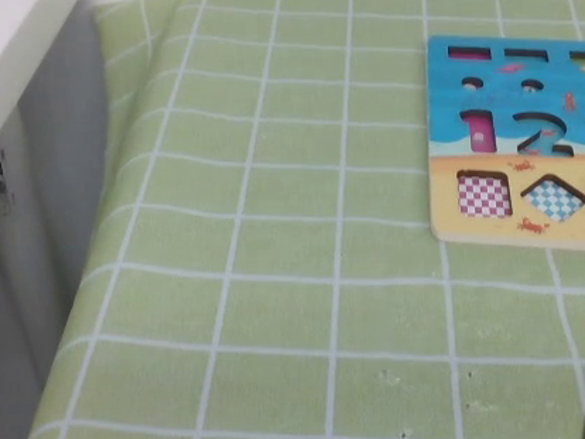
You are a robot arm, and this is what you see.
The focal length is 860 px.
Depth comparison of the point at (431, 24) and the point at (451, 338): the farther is the point at (431, 24).
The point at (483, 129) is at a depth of 46.2 cm.
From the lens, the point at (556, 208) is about 41.2 cm away.
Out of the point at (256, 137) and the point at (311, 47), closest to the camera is the point at (256, 137).
